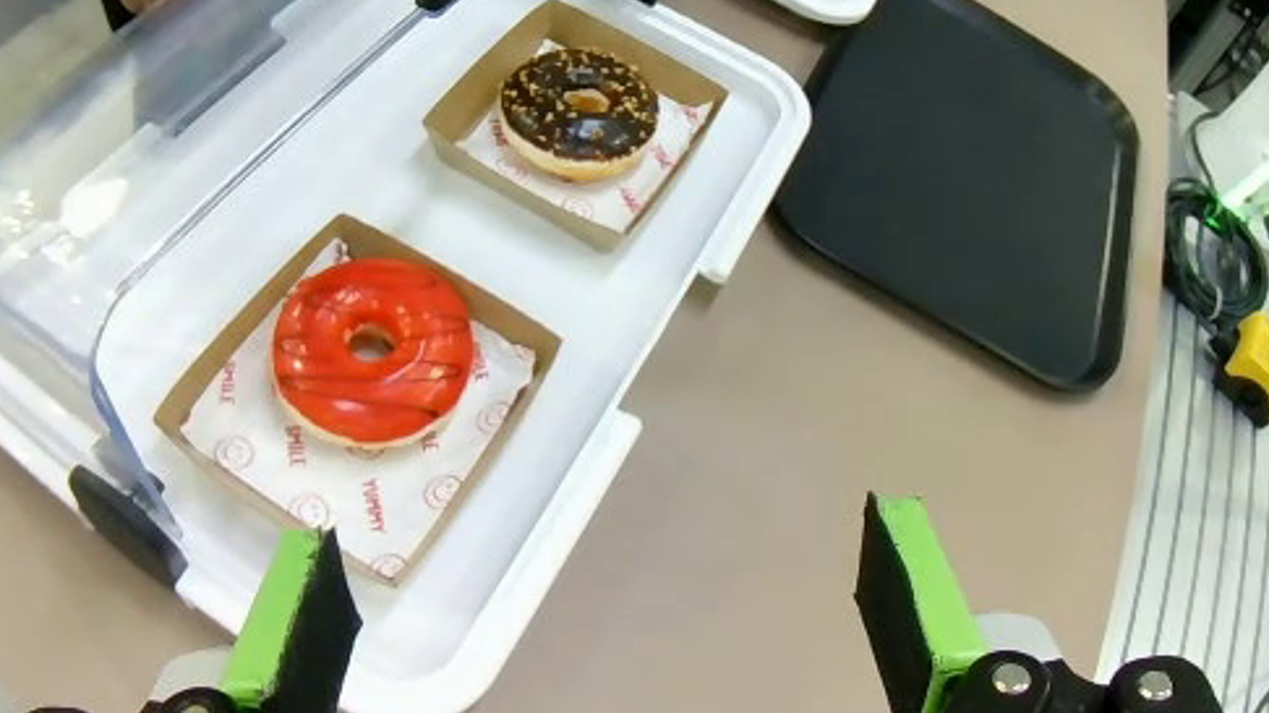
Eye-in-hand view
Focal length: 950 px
<question>Is the claim 'the donut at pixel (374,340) is not on the right side of the photo' correct?</question>
<answer>yes</answer>
<question>With pixel columns counted from the left edge, is the centre column minus the black tray at pixel (964,171)'s column negative or positive?</question>
<answer>negative</answer>
